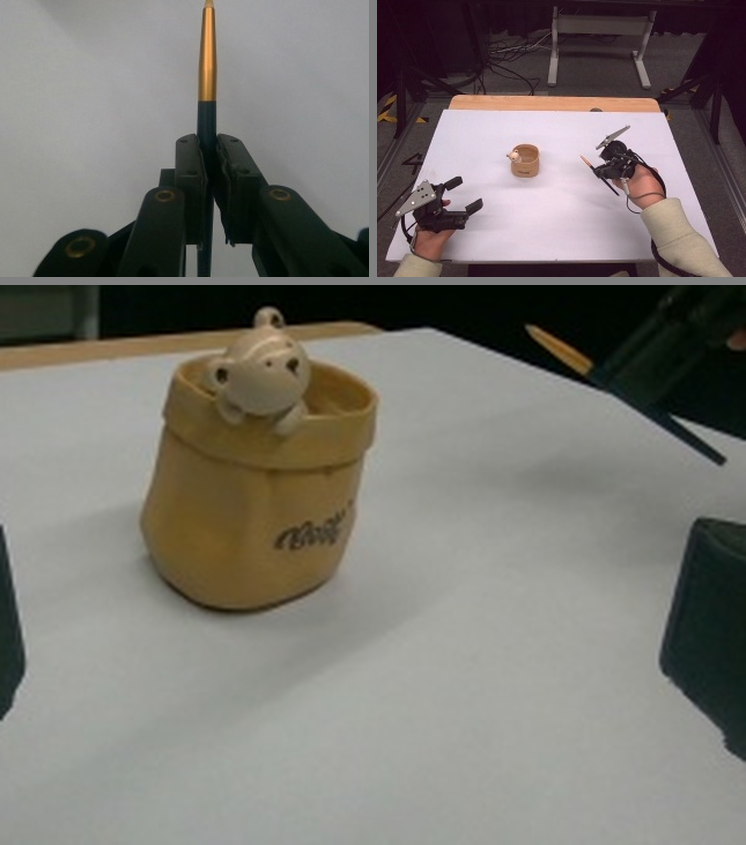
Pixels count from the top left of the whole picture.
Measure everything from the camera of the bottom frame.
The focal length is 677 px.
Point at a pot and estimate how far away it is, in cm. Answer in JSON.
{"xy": [256, 491], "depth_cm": 23.0}
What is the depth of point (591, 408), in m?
0.58
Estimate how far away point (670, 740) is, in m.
0.24
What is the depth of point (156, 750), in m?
0.20
